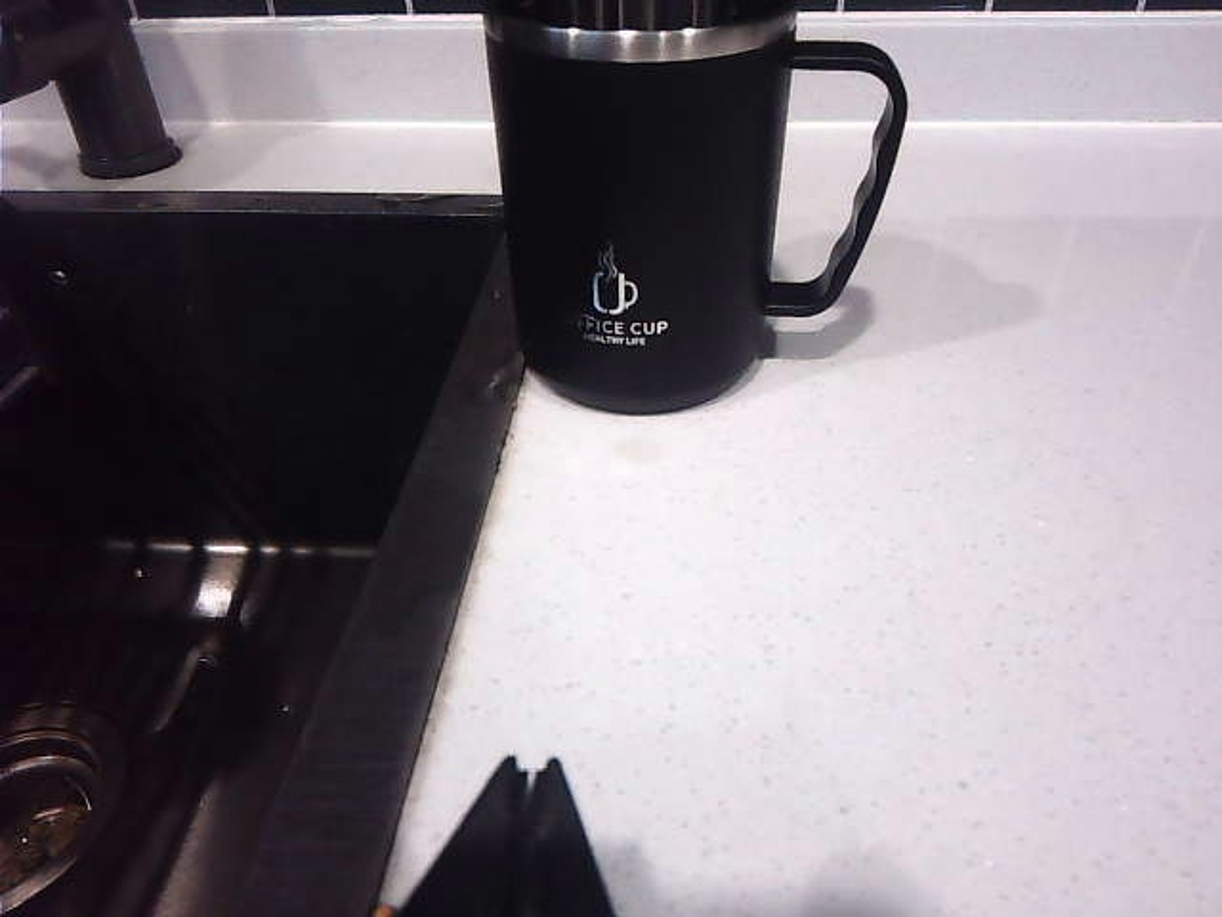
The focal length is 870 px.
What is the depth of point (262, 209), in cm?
39.4
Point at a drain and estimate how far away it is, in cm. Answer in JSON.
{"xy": [62, 759], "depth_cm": 42.0}
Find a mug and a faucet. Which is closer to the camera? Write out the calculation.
Mug: pixel (638, 134), depth: about 21.8 cm
Faucet: pixel (73, 42), depth: about 39.2 cm
Depths: 21.8 < 39.2
Answer: mug
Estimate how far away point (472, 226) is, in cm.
39.0
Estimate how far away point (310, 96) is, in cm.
49.7
